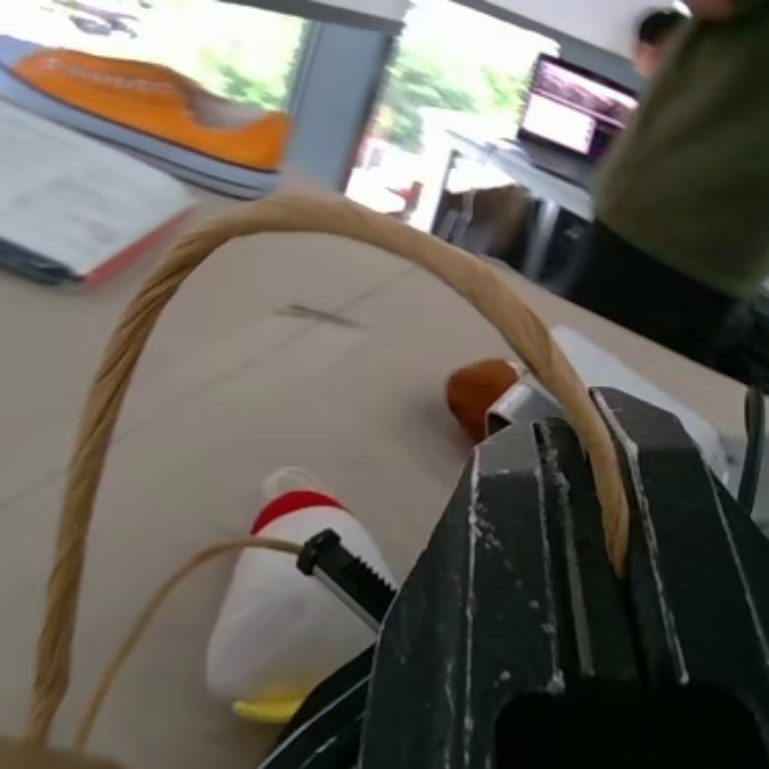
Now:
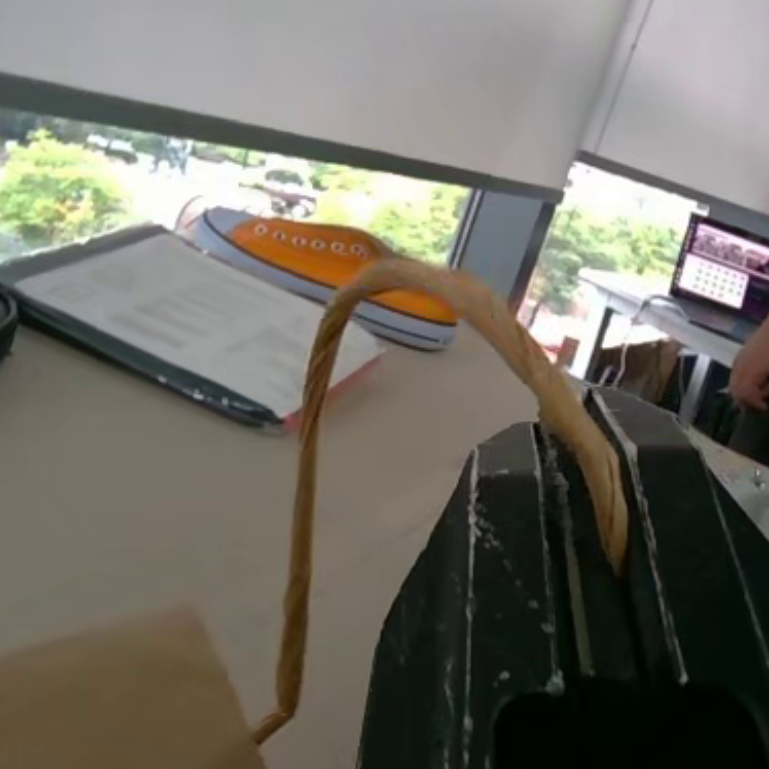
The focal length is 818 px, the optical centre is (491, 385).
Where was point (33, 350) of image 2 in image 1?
out of view
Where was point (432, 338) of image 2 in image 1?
[252, 186]
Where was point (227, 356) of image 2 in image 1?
[14, 209]
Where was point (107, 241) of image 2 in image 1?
out of view
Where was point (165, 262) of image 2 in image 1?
out of view
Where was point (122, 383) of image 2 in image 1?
out of view
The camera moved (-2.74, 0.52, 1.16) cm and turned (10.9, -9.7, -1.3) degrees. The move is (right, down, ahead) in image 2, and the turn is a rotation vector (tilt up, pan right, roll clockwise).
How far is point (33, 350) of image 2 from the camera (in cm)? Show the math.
In image 1: out of view, so can't triangulate
Depth by eye ~ 49.7 cm
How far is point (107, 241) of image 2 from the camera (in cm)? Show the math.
In image 1: out of view, so can't triangulate
Depth by eye ~ 61.3 cm
